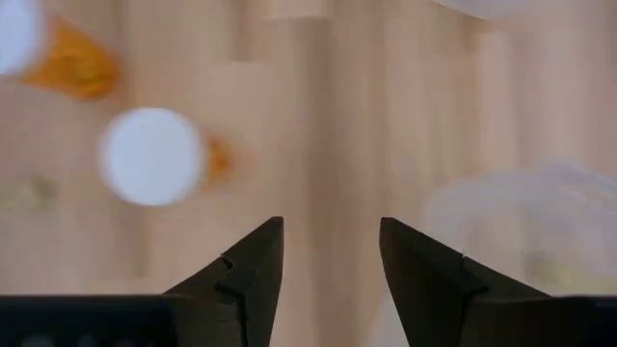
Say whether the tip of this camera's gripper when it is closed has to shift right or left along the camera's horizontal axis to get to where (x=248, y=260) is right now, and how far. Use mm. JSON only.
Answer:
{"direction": "left", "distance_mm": 24}

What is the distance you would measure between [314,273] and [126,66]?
18.7 cm

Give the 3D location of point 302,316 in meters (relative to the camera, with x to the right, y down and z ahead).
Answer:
(-0.004, 0.096, 0.211)

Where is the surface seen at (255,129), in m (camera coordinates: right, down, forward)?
(-0.035, -0.031, 0.208)

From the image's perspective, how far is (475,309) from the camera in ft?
0.188

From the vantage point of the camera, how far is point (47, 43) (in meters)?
0.146

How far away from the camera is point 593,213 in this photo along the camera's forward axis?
21.1cm

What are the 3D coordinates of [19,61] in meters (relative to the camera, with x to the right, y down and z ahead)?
(-0.132, -0.052, 0.142)

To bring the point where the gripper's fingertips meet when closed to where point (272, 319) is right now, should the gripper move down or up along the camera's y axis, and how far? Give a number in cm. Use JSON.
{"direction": "down", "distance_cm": 2.2}

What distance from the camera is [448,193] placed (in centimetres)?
20.8

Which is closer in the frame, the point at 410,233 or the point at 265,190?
the point at 410,233

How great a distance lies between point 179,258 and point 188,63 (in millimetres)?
131

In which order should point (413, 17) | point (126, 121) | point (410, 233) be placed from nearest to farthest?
point (410, 233)
point (126, 121)
point (413, 17)

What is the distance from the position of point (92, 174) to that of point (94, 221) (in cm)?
3.1

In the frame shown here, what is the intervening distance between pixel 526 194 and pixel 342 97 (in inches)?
5.52

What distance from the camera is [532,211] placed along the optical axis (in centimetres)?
20.8

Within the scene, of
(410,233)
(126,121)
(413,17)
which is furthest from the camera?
(413,17)

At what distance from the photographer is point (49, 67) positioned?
154 millimetres

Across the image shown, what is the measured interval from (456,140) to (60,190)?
0.269 meters

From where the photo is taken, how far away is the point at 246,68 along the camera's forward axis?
0.207 meters

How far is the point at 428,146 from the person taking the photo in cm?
20.8

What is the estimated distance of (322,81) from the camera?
20.7cm

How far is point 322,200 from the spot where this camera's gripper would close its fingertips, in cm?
10.0

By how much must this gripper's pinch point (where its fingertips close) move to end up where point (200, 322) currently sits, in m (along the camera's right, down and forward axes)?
(-0.025, 0.000, -0.069)

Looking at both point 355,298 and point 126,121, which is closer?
point 126,121

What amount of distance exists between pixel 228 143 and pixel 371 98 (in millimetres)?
99
